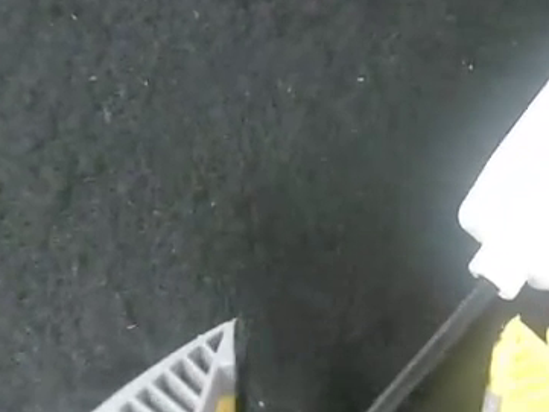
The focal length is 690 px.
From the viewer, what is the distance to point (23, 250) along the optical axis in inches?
5.86

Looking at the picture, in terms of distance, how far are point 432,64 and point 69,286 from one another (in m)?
0.094

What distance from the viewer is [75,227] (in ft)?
0.492

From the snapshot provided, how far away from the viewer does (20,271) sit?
148 mm

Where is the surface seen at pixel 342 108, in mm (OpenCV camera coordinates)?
(15, -22, 157)

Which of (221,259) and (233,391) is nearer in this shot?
(233,391)

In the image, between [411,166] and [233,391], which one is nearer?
[233,391]

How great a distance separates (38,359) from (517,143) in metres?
0.110

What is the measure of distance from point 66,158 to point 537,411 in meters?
0.107

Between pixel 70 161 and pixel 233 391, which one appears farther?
pixel 70 161

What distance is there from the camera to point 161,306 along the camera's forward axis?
14.9cm

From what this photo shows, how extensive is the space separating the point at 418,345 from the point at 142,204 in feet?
0.223

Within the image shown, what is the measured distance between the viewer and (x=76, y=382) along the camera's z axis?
145 millimetres

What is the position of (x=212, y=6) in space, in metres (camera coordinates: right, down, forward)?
(-0.014, -0.044, 0.158)

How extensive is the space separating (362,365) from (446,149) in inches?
2.06

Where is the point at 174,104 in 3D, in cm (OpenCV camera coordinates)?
(-2.2, -2.2, 15.5)

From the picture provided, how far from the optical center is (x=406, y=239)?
15.3 cm

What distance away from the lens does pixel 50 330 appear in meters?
0.147

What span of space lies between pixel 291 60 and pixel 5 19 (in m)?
0.062

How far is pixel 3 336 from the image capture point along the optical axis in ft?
0.480

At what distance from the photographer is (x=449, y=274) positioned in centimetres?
15.2
